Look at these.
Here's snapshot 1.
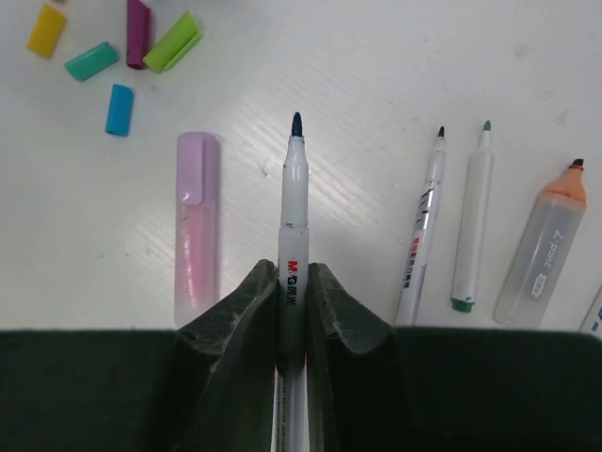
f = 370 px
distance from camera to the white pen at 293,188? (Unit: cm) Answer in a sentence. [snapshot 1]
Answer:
Looking through the camera, the white pen at 293,188 is about 13.4cm away.
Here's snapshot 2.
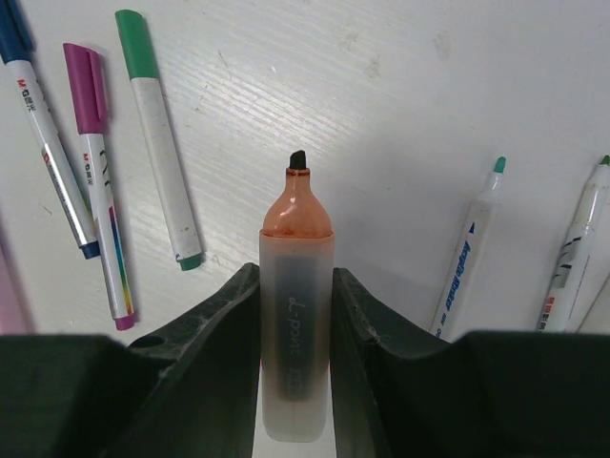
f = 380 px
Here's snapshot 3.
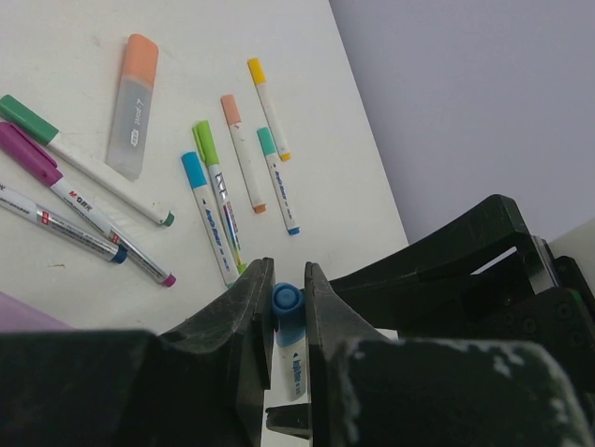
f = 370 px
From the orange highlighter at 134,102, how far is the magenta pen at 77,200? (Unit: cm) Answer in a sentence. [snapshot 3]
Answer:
The distance of the orange highlighter at 134,102 from the magenta pen at 77,200 is about 8.7cm.
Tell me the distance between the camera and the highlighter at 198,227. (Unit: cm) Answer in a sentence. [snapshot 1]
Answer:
Along the camera's viewing axis, the highlighter at 198,227 is 21.6cm out.
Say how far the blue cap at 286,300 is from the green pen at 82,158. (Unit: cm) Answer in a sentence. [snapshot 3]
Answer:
As the crow flies, the blue cap at 286,300 to the green pen at 82,158 is 17.9cm.
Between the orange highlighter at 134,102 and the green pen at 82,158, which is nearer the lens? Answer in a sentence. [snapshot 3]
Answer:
The green pen at 82,158 and the orange highlighter at 134,102 differ in depth, and the closer of them is the green pen.
